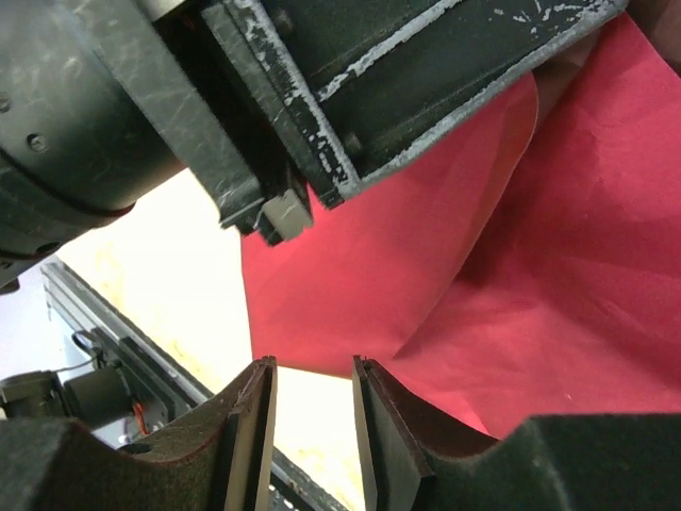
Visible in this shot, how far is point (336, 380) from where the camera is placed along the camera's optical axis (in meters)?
0.280

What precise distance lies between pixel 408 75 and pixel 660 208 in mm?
101

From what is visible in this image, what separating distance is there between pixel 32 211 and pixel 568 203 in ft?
0.548

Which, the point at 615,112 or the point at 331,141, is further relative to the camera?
the point at 615,112

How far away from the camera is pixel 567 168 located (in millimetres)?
167

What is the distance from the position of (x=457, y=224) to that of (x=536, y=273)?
36 mm

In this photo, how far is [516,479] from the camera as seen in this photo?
0.040 m

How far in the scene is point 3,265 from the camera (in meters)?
0.113

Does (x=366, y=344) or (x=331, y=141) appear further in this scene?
(x=366, y=344)

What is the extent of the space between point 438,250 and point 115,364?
445 mm

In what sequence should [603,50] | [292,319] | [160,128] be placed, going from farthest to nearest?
[292,319]
[603,50]
[160,128]

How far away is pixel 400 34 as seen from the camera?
102mm

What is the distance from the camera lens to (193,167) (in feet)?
0.297

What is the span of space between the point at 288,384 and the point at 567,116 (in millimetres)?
235

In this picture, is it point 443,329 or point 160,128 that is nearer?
point 160,128

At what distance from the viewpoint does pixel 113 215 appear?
0.121 meters

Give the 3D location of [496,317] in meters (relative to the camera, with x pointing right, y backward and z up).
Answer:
(0.066, -0.198, -0.026)

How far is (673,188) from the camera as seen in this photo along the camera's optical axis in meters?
0.147

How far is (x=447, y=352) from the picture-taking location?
8.64 inches

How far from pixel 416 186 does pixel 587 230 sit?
0.220 feet

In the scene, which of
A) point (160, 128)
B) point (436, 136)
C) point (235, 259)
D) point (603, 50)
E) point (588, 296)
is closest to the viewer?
point (160, 128)

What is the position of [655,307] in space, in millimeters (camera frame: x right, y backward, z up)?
(105, -157, -17)

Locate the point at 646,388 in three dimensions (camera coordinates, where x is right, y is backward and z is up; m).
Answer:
(0.107, -0.165, -0.047)
